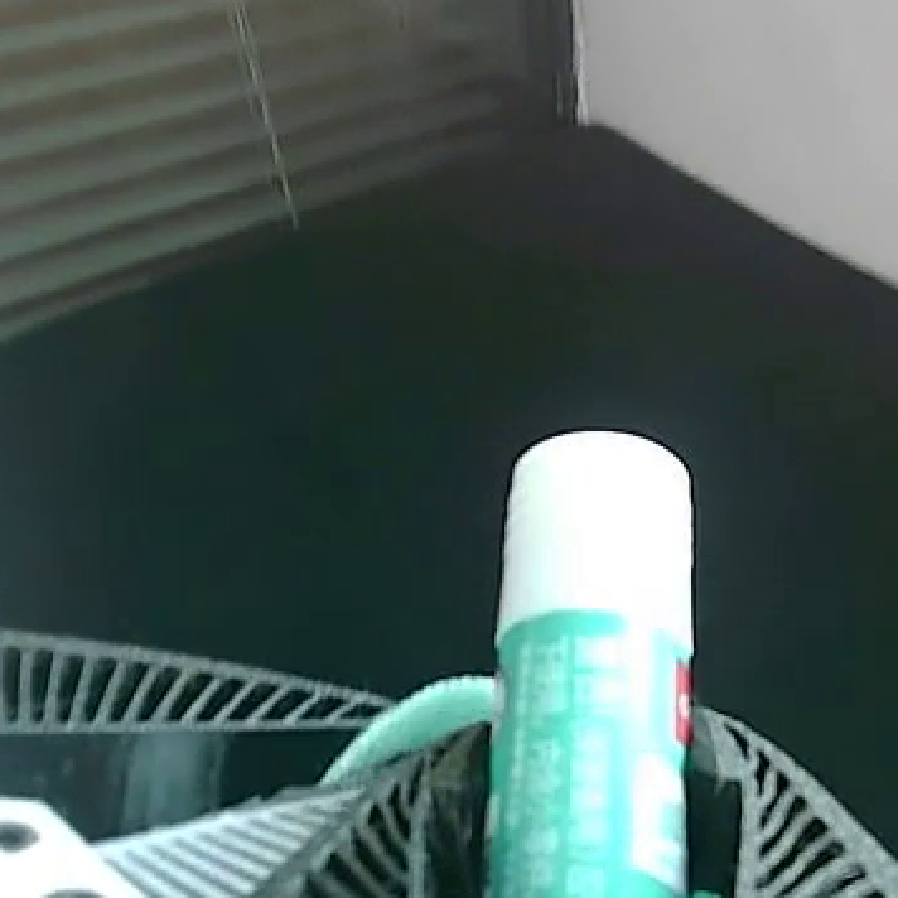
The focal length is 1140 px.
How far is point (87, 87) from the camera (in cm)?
58.7
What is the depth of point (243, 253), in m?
0.686
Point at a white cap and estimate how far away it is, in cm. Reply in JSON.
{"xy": [601, 513], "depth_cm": 13.2}
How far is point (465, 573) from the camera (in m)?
0.491
